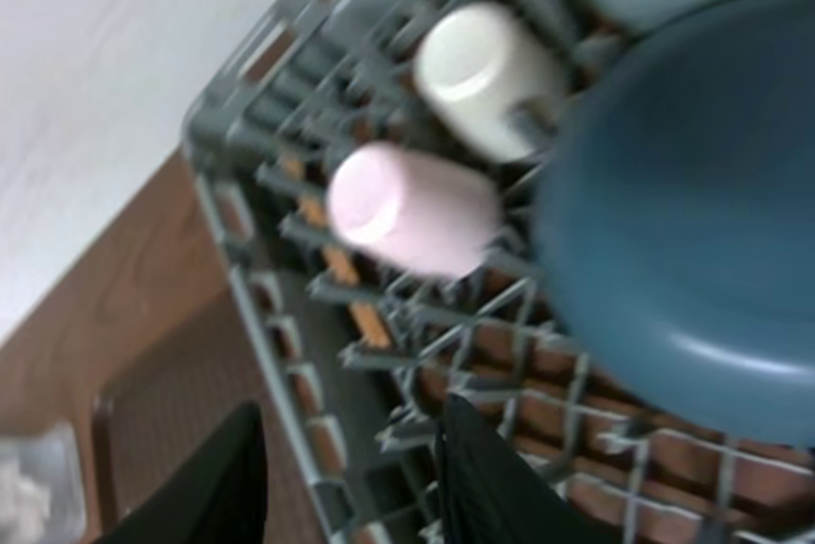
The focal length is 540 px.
Q: Looking at this wrist-camera photo, should the end effector go up or down to be pointed right at the white cup near column 488, row 70?
A: up
Q: Guess how far the pink cup near column 414, row 208 is from the lens. Use cm.
A: 28.2 cm
Q: How far ahead along the tool axis is the white cup near column 488, row 70 from the TCP, in cm?
A: 22.7 cm
Q: what sideways move puts the gripper in line with the pink cup near column 414, row 208, in cm?
A: right: 3.7 cm
